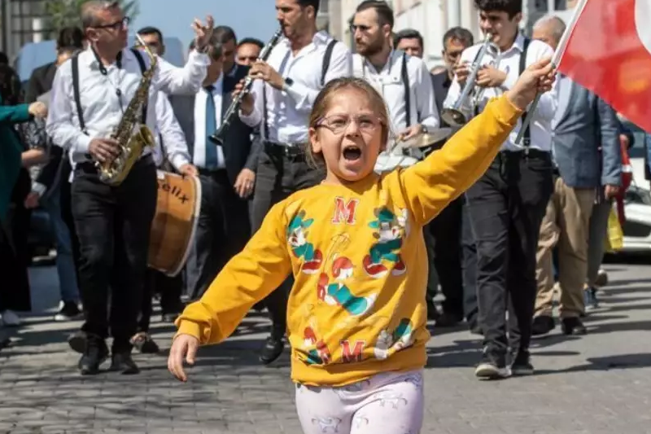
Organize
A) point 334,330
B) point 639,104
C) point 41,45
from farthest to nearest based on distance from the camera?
1. point 41,45
2. point 639,104
3. point 334,330

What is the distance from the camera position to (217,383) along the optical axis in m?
9.54

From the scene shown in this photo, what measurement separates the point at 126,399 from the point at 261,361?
157cm

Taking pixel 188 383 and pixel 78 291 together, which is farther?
pixel 78 291

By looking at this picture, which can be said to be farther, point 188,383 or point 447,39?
point 447,39

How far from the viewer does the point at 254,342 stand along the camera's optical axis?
11.6 meters

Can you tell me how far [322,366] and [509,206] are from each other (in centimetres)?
499

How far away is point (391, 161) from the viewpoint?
11.8 meters

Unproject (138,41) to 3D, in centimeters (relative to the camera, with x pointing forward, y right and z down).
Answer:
(1004, -108, -101)

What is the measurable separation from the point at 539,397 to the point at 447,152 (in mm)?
4127

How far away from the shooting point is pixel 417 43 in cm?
1453

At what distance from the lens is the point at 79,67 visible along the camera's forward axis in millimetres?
9859

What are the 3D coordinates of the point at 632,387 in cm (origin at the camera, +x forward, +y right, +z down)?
(903, 160, 89)

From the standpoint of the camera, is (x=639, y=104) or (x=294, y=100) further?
(x=294, y=100)

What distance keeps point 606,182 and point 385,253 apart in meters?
7.67

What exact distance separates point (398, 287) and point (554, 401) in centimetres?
398

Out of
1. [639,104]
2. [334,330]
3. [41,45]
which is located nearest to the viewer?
[334,330]

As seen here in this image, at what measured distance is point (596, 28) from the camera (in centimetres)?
613

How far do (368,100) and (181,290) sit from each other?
9063mm

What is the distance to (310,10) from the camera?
9.95 metres

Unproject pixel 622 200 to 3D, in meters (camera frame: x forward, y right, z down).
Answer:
(14.84, 2.54, -0.14)

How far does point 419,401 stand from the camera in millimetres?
4754

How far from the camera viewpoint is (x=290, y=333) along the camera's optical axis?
498 centimetres
